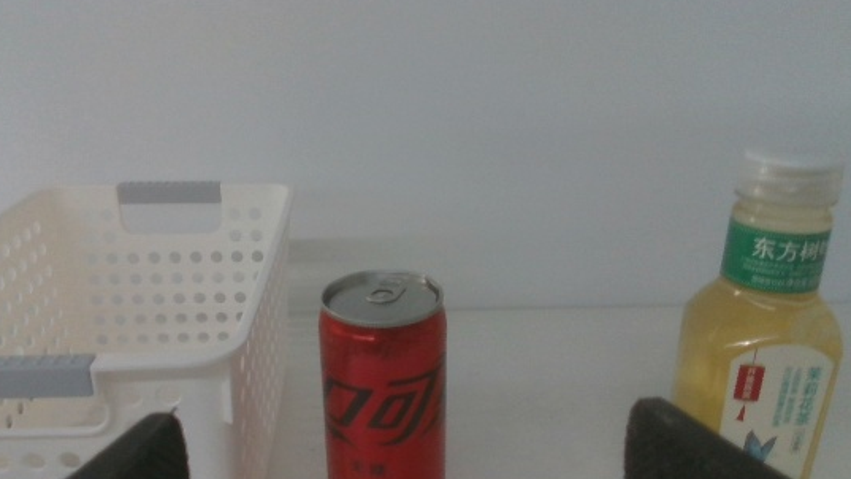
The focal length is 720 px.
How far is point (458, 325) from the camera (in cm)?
62.2
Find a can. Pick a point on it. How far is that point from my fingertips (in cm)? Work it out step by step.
Where the fingertips would meet: pixel (408, 462), depth ≈ 11.9 cm
Can: pixel (382, 410), depth ≈ 29.2 cm
Forward = object depth − fingertip depth = 29.2 − 11.9 = 17.3 cm
Right of the fingertips ≈ -0.5 cm
Down from the fingertips ≈ 2.4 cm
Total distance = √(forward² + right² + down²) = √(17.3² + (-0.5)² + 2.4²) = 17.5 cm
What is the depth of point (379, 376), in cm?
28.5
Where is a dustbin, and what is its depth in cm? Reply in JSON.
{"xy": [65, 306], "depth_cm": 51.4}
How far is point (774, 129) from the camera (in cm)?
59.3
